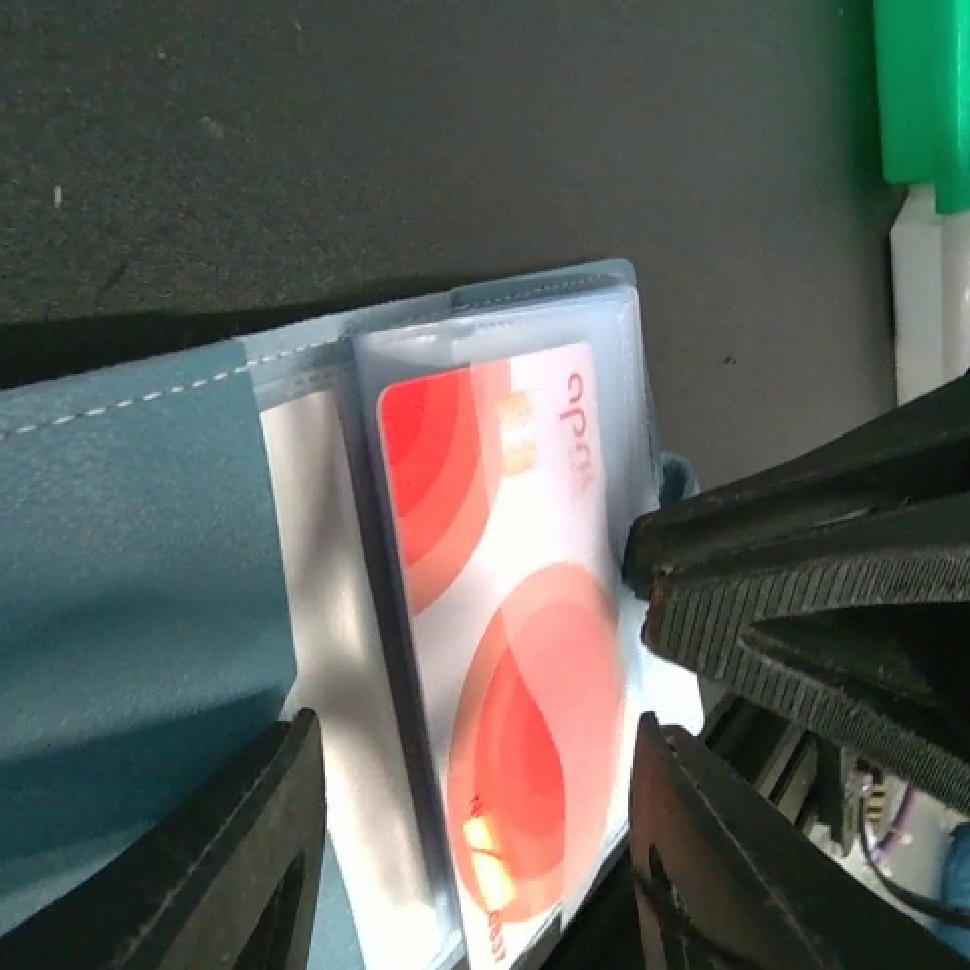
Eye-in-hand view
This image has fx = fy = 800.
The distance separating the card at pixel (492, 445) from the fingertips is 4cm.
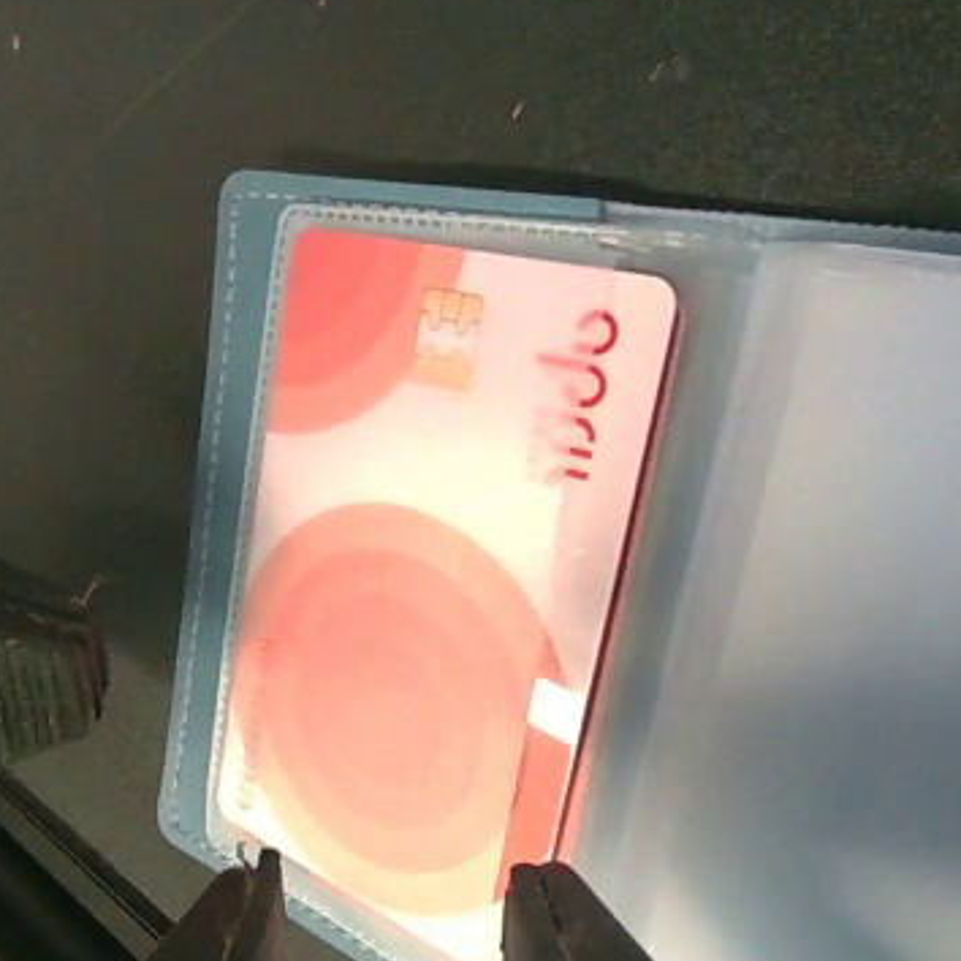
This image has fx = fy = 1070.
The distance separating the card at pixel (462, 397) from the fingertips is 6cm.
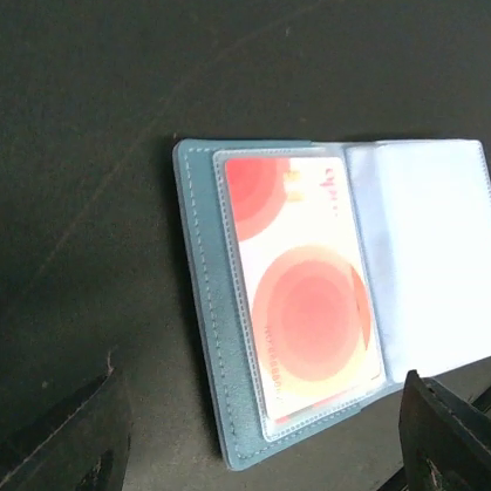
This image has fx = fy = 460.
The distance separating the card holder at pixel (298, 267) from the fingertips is 7cm.
